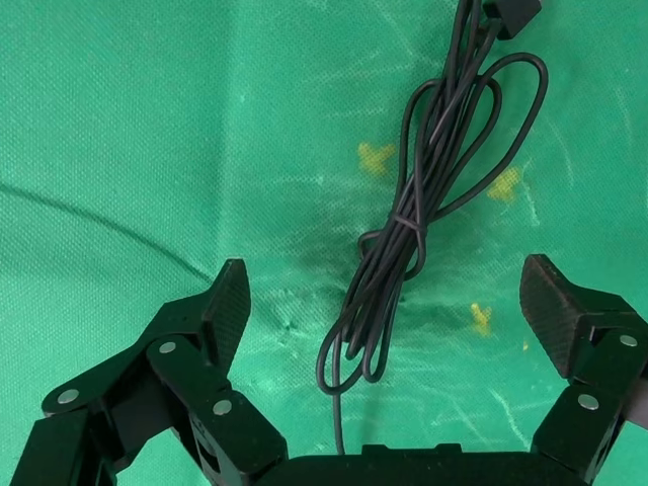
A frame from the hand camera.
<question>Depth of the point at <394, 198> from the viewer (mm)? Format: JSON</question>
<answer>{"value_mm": 174}</answer>
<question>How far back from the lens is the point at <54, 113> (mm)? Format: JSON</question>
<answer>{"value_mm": 161}</answer>
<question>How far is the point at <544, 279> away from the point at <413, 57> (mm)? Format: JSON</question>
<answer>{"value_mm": 96}</answer>
